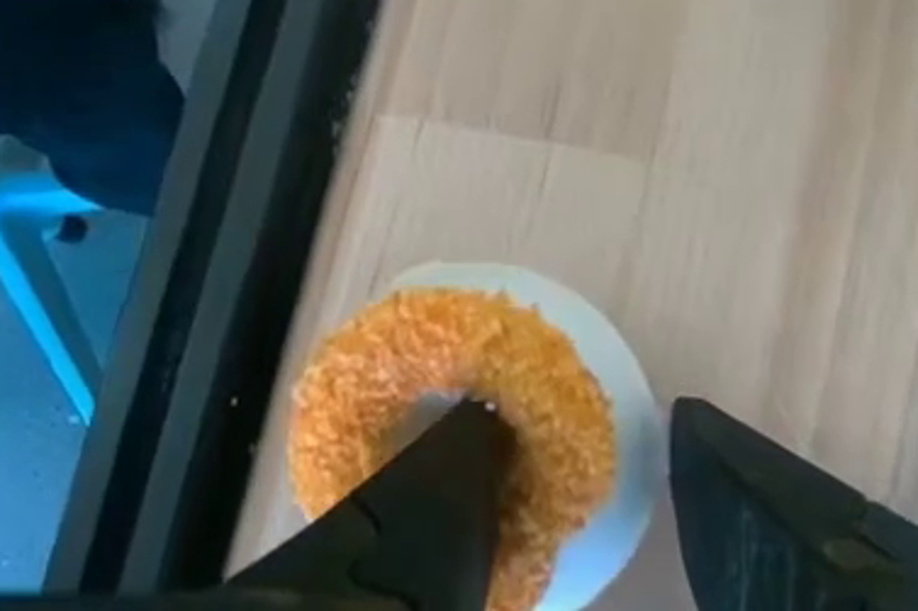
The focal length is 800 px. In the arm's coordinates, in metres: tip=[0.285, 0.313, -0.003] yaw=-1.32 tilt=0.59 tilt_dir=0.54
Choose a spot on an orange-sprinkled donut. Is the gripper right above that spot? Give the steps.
Orange-sprinkled donut: at (556, 417)
Going straight down, the gripper lands at: (594, 446)
Offset right in the image ≈ -0.002 m
Offset up in the image ≈ 0.003 m
Image right, in the arm's axes = (cos(yaw), sin(yaw)) = (cos(-1.32), sin(-1.32)) = (0.248, -0.969)
Image up, in the arm's axes = (-sin(yaw), cos(yaw)) = (0.969, 0.248)
Move = offset right · image right + offset up · image up = -0.002 · (0.248, -0.969) + 0.003 · (0.969, 0.248) = (0.002, 0.003) m
Goal = tip + move = (0.285, 0.313) + (0.002, 0.003) = (0.287, 0.316) m
Distance to move = √(0.002² + 0.003²) = 0.004 m
Lined up (within 0.02 m)? 0.004 < 0.02, so yes
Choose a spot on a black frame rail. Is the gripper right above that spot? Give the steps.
Black frame rail: at (239, 242)
Going straight down, the gripper lands at: (594, 446)
Offset right in the image ≈ -0.057 m
Offset up in the image ≈ 0.032 m
Image right, in the arm's axes = (cos(yaw), sin(yaw)) = (cos(-1.32), sin(-1.32)) = (0.248, -0.969)
Image up, in the arm's axes = (-sin(yaw), cos(yaw)) = (0.969, 0.248)
Move = offset right · image right + offset up · image up = -0.057 · (0.248, -0.969) + 0.032 · (0.969, 0.248) = (0.017, 0.063) m
Goal = tip + move = (0.285, 0.313) + (0.017, 0.063) = (0.302, 0.376) m
Distance to move = √(0.017² + 0.063²) = 0.065 m
Lined up (within 0.02 m)? 0.065 ≥ 0.02, so no
